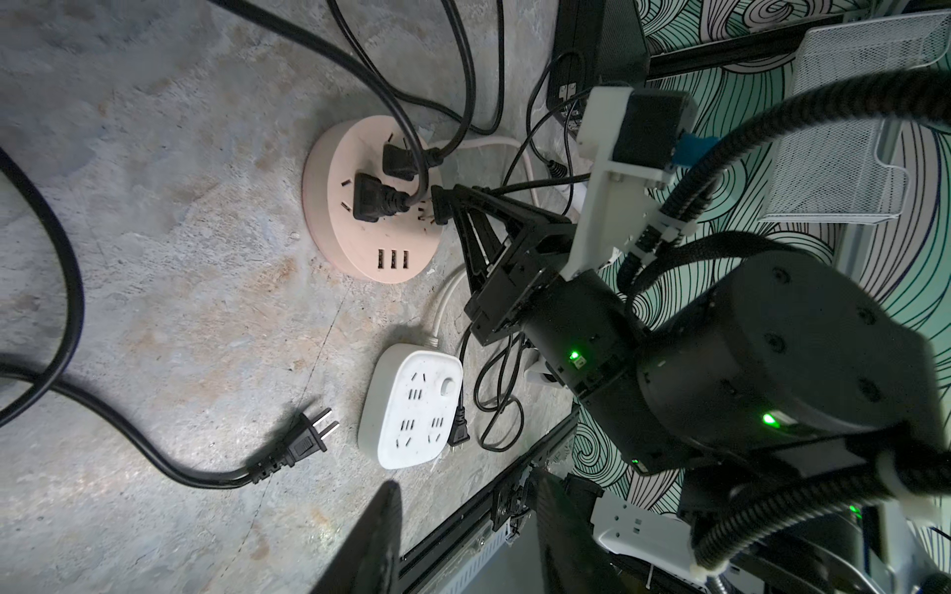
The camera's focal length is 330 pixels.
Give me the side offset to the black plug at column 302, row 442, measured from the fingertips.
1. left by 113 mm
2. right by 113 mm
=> 1
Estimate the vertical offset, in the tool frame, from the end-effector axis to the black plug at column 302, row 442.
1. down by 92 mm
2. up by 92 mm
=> 1
